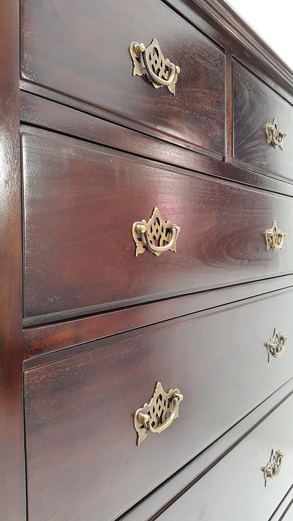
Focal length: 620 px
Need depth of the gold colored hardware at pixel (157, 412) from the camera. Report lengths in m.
0.761
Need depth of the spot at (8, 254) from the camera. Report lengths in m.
0.585
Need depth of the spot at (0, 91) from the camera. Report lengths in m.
0.579
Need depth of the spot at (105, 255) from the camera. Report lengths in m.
0.680
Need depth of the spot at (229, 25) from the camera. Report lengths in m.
0.884
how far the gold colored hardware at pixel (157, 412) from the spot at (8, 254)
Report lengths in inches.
11.8
